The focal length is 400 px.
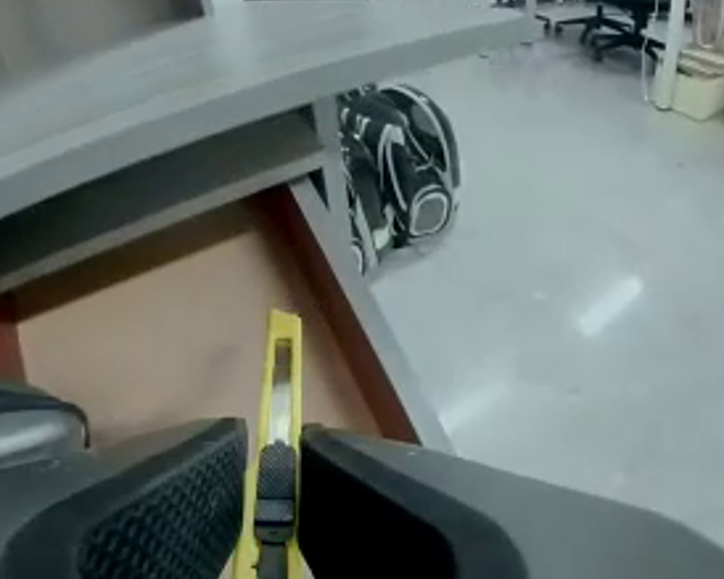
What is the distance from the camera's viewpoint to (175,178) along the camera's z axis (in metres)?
0.150

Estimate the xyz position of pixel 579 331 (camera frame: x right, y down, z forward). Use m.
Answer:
(0.498, 0.105, 0.900)

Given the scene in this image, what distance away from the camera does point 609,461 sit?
2.301 ft

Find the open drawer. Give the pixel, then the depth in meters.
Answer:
(159, 323), 0.204 meters

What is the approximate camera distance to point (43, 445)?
7.1 cm

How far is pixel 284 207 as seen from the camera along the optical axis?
207 millimetres

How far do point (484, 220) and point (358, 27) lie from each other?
110.6cm

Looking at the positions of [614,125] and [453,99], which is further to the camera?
[453,99]

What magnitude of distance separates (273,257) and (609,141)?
1.714 metres

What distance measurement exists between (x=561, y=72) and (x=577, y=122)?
718 mm

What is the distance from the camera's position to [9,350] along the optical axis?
164 millimetres

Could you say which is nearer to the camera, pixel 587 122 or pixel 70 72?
pixel 70 72

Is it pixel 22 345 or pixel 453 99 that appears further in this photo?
pixel 453 99

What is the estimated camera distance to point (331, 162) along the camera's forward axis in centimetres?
18.0

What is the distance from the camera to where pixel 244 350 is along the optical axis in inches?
8.30

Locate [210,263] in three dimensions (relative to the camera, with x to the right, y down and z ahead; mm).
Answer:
(-88, -14, 221)

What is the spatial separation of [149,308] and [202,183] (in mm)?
94

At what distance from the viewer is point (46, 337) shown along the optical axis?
18.4cm
